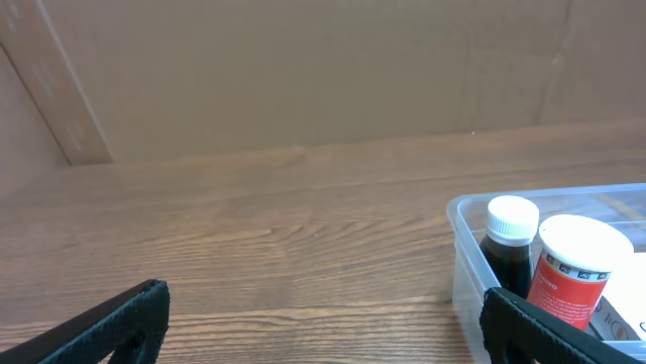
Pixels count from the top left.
Determine whether the container @ column 613, row 203 is positioned to the right of the gripper in the frame.
=> Yes.
For alignment with the round white cap @ column 512, row 223, would you move the gripper left or right? Reply in plain English.
=> From what I can see, right.
What forward advance puts the fingertips level with the container @ column 613, row 203? Reply in plain English.
=> 14.8 cm.
how far is the round white cap @ column 512, row 223 in front of gripper along the direction its pointing
Reply in plain English.
=> Something like 9.9 cm.
